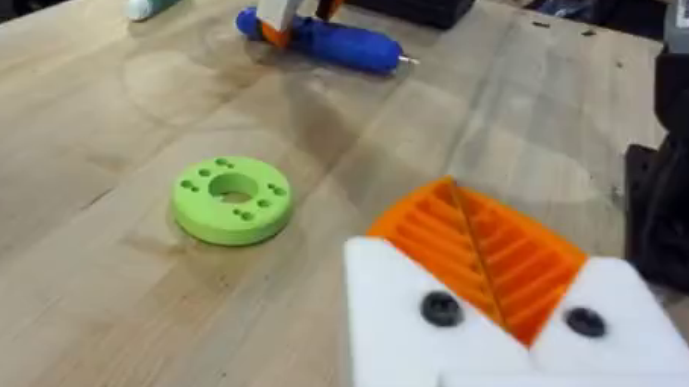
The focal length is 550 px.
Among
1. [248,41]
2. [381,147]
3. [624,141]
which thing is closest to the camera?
[381,147]

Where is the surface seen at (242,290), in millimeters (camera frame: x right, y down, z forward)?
(-68, 64, 363)

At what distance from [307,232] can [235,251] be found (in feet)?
0.185

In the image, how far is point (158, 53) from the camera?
2.029ft

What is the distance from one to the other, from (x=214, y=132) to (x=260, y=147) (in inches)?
1.85

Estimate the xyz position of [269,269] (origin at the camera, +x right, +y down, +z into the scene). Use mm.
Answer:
(-52, 52, 381)

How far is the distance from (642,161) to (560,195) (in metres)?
0.100

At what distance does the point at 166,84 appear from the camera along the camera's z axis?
1.857 feet

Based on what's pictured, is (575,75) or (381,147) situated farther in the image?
(575,75)

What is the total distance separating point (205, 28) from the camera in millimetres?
694

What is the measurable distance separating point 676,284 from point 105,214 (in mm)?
422

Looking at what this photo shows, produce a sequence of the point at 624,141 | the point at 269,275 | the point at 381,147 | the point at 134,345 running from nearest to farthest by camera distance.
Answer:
the point at 134,345, the point at 269,275, the point at 381,147, the point at 624,141

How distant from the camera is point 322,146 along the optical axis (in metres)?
0.511

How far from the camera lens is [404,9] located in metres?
0.795

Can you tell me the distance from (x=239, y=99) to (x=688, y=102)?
1.267 ft

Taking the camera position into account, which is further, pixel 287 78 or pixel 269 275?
pixel 287 78

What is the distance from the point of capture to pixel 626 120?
63.9 centimetres

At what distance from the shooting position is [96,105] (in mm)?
517

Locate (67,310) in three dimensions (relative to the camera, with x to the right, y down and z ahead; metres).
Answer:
(-0.168, 0.071, 0.331)

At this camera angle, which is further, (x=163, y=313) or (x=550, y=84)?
(x=550, y=84)

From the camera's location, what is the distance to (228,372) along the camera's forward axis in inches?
12.38

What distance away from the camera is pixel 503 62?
2.382 ft
